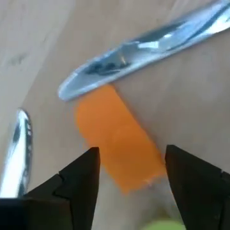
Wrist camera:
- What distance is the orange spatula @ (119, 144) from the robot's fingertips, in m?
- 0.01 m
